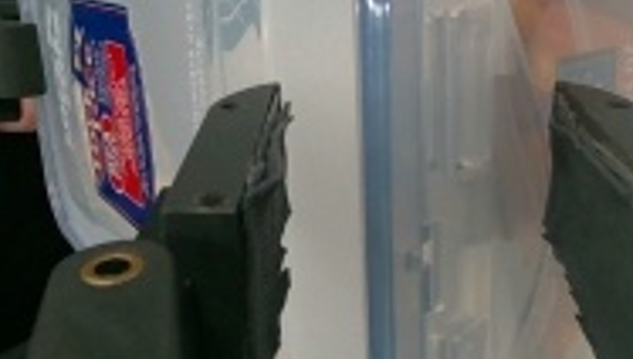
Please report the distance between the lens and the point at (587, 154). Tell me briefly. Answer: That's 0.086 metres.
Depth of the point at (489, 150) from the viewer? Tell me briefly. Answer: Looks like 0.097 metres.
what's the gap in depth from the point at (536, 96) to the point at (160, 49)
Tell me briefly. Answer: My estimate is 0.076 metres.
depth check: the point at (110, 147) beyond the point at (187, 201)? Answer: Yes
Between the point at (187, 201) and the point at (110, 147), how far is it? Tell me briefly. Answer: Looks like 0.161 metres.
